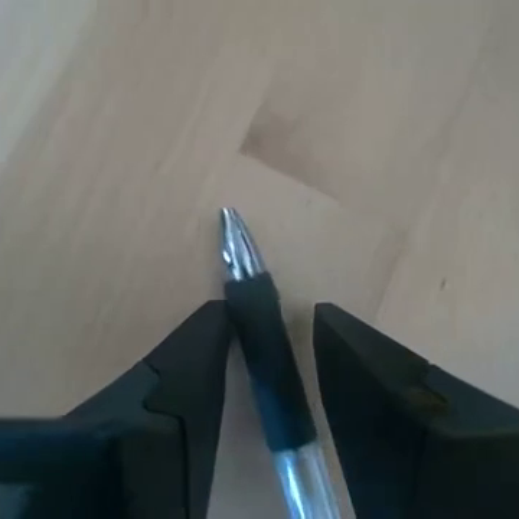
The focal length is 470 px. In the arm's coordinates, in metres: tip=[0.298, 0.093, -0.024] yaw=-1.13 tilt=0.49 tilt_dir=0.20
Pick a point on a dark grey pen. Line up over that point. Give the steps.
Dark grey pen: at (254, 307)
Spot straight below the gripper: (268, 340)
Error right in the image ≈ -0.006 m
Error up in the image ≈ 0.007 m
Image right, in the arm's axes = (cos(yaw), sin(yaw)) = (cos(-1.13), sin(-1.13)) = (0.427, -0.904)
Image up, in the arm's axes = (-sin(yaw), cos(yaw)) = (0.904, 0.427)
Move = error right · image right + error up · image up = -0.006 · (0.427, -0.904) + 0.007 · (0.904, 0.427) = (0.004, 0.008) m
Target = tip + move = (0.298, 0.093) + (0.004, 0.008) = (0.302, 0.101) m
Distance to move = √(0.004² + 0.008²) = 0.009 m
Already lined up (within 0.02 m)? 0.009 < 0.02, so yes
